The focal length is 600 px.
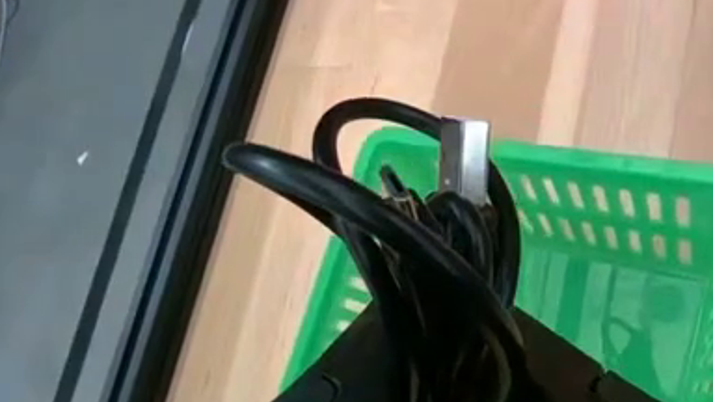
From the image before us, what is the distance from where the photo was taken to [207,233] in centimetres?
29.1

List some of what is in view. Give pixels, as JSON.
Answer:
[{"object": "coiled black cord", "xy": [427, 280]}]

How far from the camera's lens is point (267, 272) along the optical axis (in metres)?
0.271

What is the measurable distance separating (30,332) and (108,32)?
1.034 metres

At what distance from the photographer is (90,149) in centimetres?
196.4

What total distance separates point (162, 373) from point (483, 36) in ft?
0.675

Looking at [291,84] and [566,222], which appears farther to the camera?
[291,84]

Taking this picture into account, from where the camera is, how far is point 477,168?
0.089 meters

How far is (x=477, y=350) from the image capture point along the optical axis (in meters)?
0.077

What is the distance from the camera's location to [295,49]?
1.016ft

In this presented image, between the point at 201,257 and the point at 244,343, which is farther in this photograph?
the point at 201,257

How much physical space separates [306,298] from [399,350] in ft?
0.587

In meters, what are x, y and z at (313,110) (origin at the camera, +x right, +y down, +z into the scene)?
(-0.020, -0.042, 0.288)

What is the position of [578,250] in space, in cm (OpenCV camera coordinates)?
(7.3, 1.6, 19.4)

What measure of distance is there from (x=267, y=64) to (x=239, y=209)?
3.09 inches

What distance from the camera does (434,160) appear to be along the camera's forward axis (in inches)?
7.45

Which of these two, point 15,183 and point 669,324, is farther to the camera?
point 15,183

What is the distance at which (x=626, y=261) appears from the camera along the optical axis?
187 millimetres
